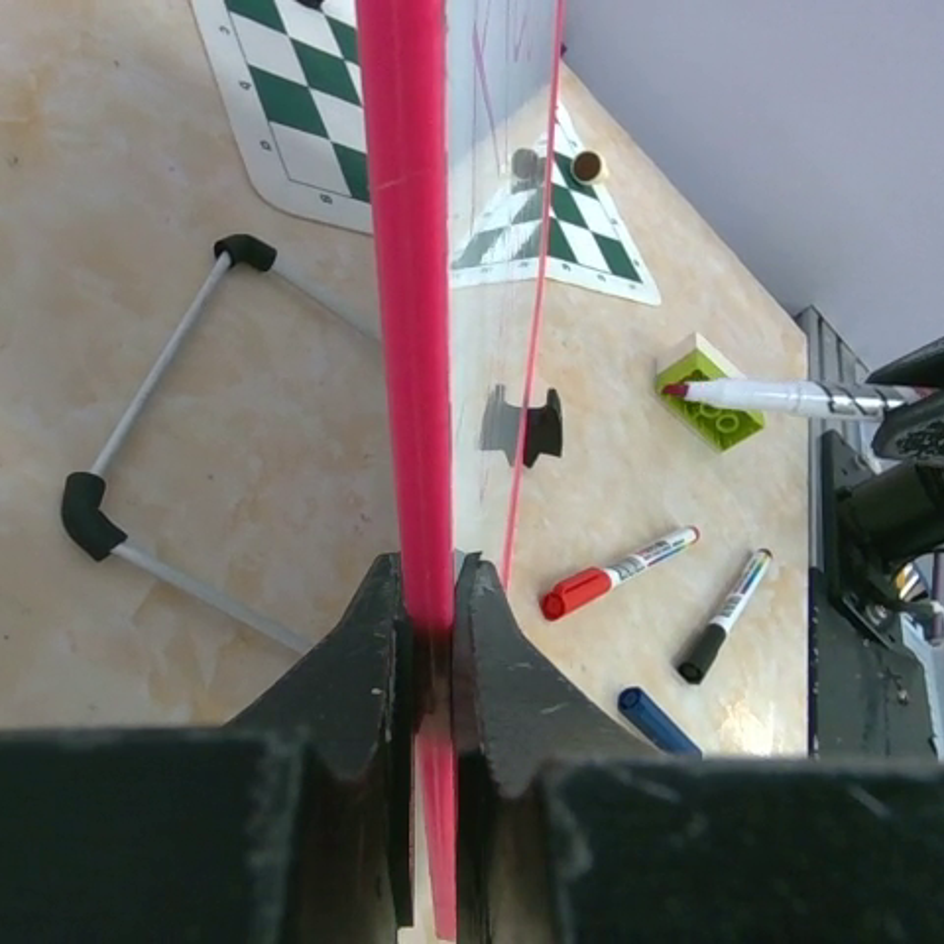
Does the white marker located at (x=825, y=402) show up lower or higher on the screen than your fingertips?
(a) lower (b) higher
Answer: b
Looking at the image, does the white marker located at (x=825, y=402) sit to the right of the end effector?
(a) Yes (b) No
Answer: a
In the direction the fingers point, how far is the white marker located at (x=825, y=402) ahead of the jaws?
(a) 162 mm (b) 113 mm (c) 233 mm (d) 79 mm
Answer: d
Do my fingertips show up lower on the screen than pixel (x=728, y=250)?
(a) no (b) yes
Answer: b
